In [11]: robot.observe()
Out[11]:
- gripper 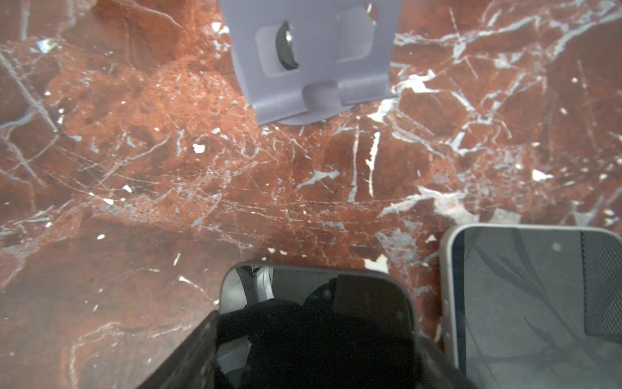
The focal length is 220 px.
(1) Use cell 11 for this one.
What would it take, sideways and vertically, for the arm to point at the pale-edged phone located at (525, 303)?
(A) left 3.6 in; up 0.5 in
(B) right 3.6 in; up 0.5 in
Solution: (B)
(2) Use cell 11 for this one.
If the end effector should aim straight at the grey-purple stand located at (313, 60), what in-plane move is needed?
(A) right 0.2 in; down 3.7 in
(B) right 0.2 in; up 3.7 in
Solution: (B)
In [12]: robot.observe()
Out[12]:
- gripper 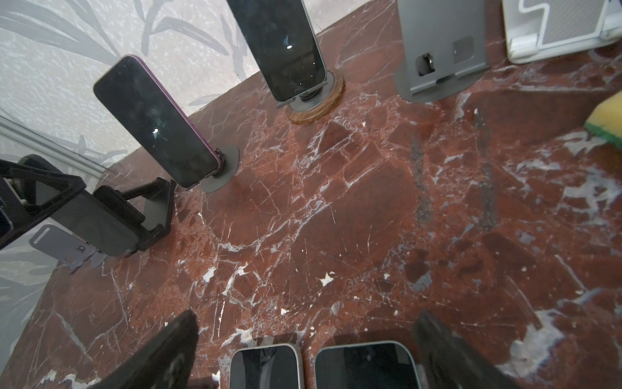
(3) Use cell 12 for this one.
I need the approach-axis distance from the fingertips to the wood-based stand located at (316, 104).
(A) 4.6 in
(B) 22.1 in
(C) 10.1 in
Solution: (C)
